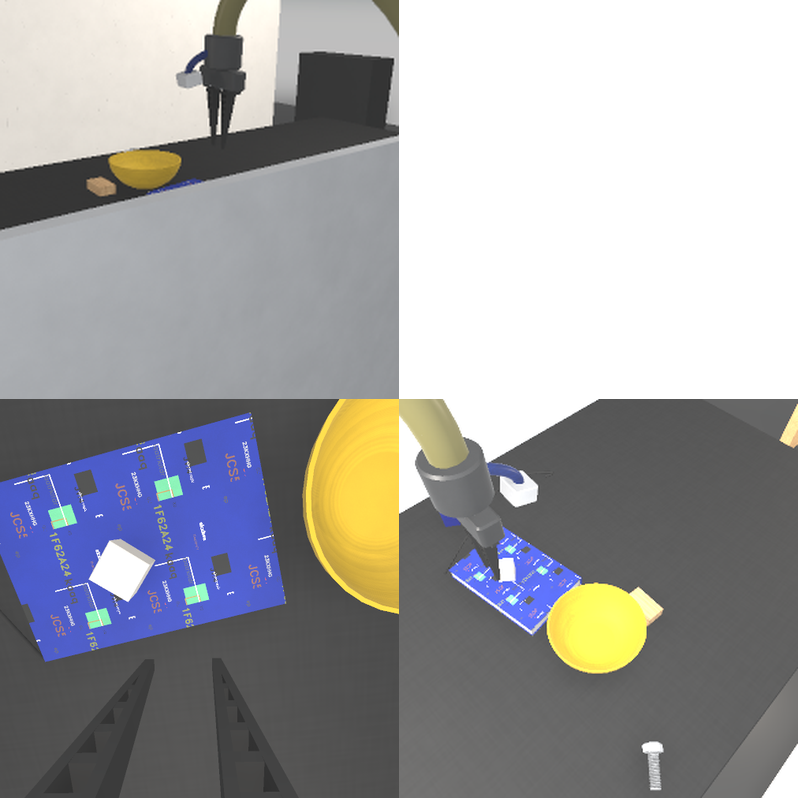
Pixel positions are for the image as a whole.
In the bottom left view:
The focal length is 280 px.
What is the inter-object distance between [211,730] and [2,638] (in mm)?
201

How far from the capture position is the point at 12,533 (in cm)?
19.6

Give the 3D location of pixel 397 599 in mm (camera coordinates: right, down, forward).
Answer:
(134, 1, 191)

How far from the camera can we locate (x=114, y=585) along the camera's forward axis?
178 mm

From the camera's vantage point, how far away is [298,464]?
0.208 metres

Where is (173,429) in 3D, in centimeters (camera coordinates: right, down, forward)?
(-1.9, -12.2, 20.1)

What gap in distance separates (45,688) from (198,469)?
0.225 metres

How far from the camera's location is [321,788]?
0.920 feet

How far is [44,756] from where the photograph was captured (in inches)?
10.46

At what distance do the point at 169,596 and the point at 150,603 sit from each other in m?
0.015

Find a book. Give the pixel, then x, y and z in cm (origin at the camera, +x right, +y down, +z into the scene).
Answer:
(154, 511), at (-3.1, -6.1, 19.4)

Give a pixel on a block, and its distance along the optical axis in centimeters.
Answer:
(121, 569), 17.5 centimeters

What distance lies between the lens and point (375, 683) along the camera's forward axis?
25.3 cm

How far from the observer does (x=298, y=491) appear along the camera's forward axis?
21.2 centimetres

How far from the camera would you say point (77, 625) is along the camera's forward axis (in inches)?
8.41
